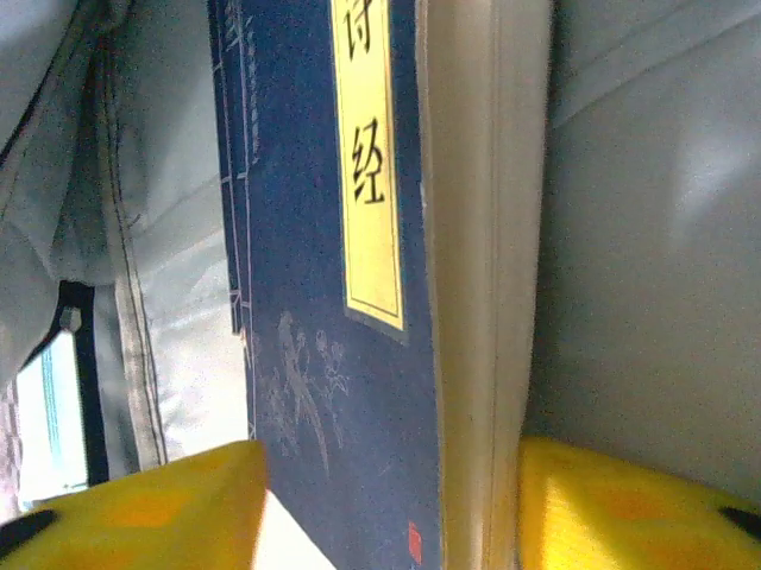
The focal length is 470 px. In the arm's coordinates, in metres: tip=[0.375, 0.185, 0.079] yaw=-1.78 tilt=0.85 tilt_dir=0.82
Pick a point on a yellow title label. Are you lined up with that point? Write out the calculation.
Yellow title label: at (360, 20)
Where the gripper would land if lowered straight down: (387, 461)
Gap right in the picture ≈ 0.004 m
Gap up in the picture ≈ 0.083 m
Picture right, in the arm's axes = (cos(yaw), sin(yaw)) = (cos(-1.78), sin(-1.78)) = (-0.208, -0.978)
Picture up, in the arm's axes = (-sin(yaw), cos(yaw)) = (0.978, -0.208)
Move = gap right × picture right + gap up × picture up = 0.004 × (-0.208, -0.978) + 0.083 × (0.978, -0.208) = (0.080, -0.021) m
Target = tip + move = (0.375, 0.185) + (0.080, -0.021) = (0.455, 0.164) m
Length of the move = √(0.080² + (-0.021)²) = 0.083 m
Lined up (within 0.02 m)? 0.083 ≥ 0.02, so no
